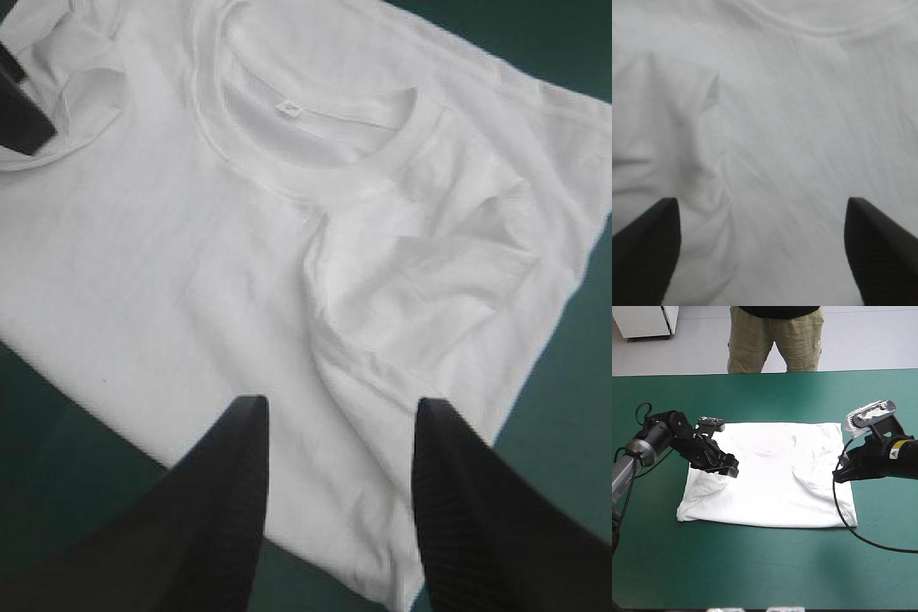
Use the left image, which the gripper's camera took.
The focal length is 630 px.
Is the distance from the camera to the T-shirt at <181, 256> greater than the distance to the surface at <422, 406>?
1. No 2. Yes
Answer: 2. Yes
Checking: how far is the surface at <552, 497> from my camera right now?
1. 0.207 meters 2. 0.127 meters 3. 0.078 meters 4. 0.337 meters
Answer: 4. 0.337 meters
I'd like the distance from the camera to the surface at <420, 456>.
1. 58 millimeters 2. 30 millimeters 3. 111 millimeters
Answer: 3. 111 millimeters
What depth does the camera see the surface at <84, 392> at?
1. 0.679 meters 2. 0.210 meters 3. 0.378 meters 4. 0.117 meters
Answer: 3. 0.378 meters
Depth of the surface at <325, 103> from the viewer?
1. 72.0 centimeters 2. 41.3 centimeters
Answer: 2. 41.3 centimeters
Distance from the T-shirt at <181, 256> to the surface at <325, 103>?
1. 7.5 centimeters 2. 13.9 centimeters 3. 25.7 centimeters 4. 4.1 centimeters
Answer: 2. 13.9 centimeters
